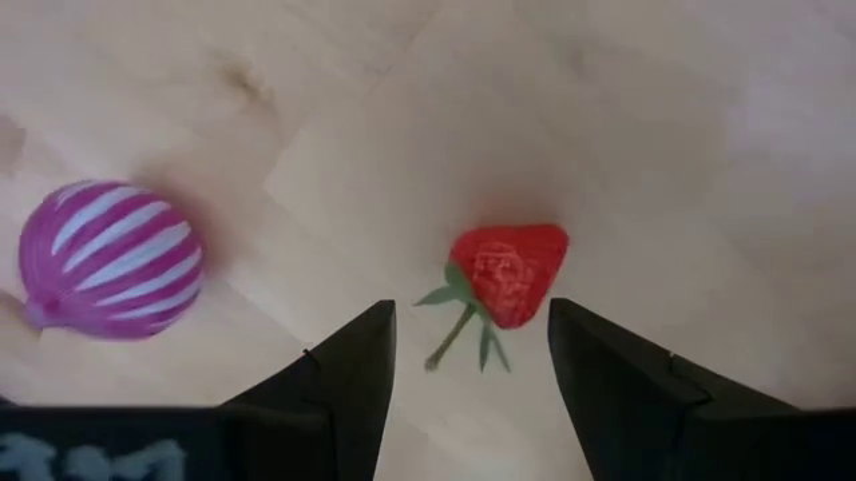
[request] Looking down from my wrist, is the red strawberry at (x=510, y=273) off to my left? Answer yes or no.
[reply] no
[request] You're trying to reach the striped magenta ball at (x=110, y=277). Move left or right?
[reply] From what I can see, left.
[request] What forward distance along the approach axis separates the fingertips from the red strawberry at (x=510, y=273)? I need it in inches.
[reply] Roughly 0.4 inches.
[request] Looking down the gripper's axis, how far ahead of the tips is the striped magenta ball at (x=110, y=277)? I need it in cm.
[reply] I'd say 2.0 centimetres.
